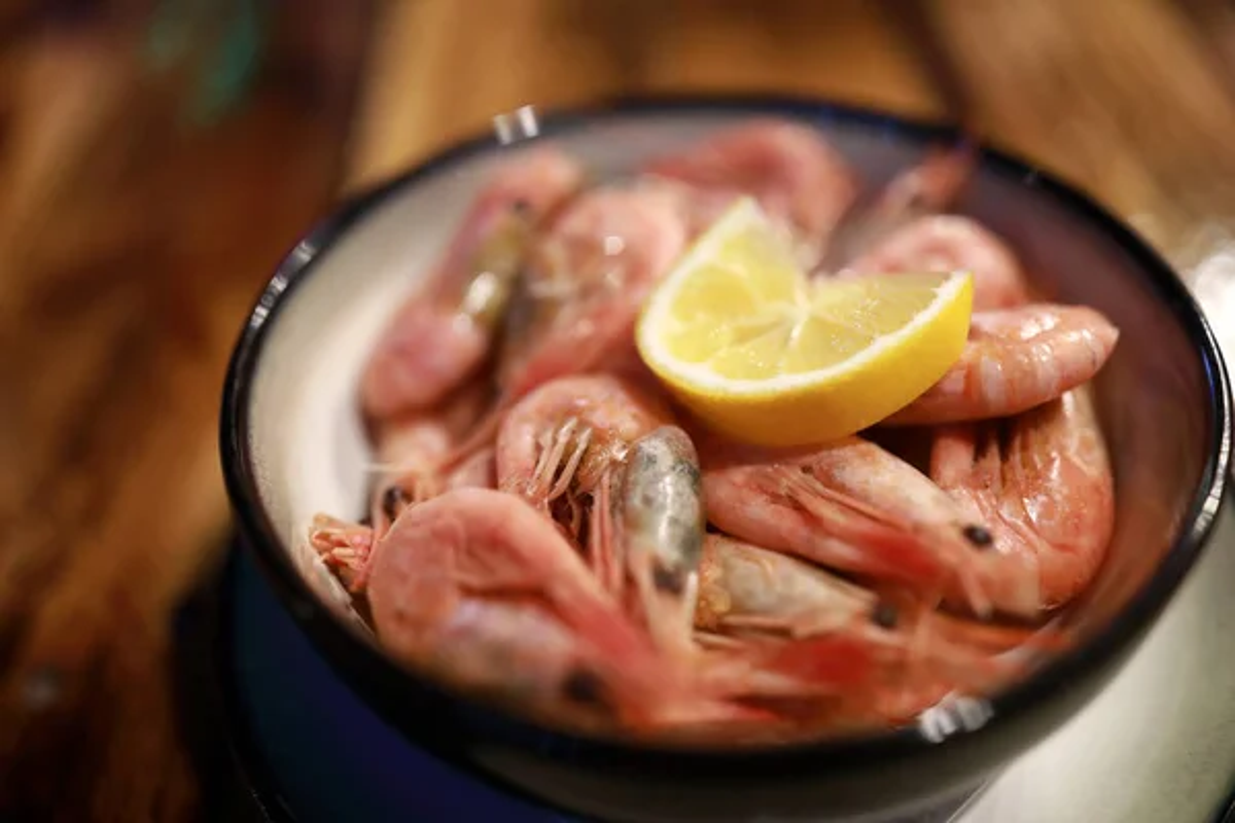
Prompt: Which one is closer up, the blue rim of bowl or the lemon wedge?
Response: the blue rim of bowl

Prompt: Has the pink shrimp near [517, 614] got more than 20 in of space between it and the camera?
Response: no

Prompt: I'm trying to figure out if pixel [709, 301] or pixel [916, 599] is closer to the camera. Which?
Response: pixel [916, 599]

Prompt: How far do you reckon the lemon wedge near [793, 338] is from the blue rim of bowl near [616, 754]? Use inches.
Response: ~3.4 in

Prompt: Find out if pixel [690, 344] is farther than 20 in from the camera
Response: no

